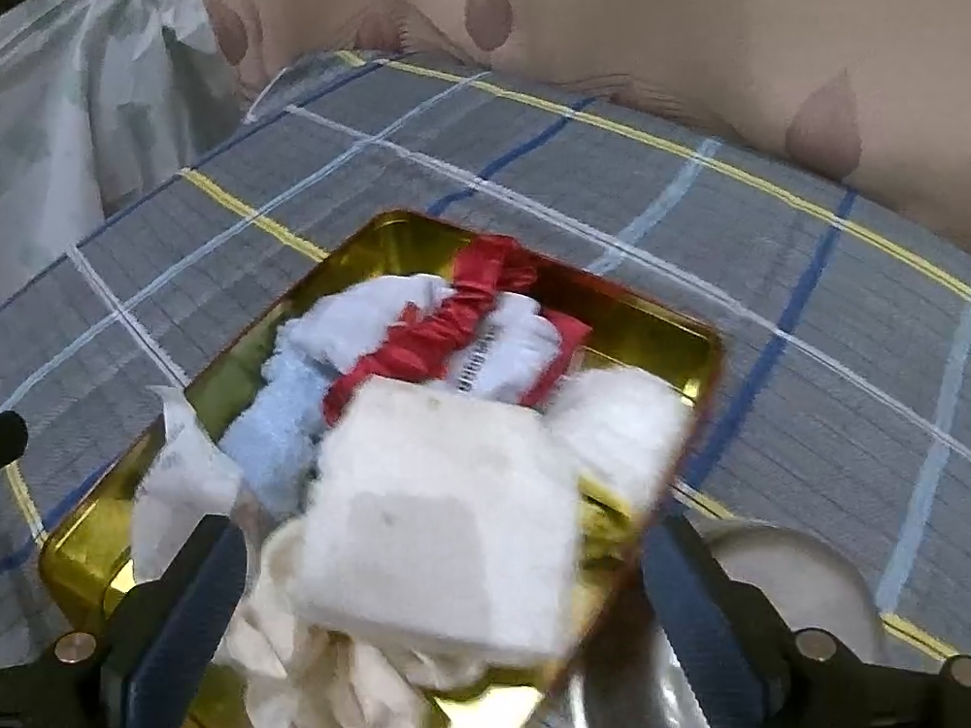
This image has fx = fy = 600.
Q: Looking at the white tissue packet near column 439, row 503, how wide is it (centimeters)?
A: 7.2
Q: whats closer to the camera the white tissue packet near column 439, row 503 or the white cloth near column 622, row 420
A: white tissue packet
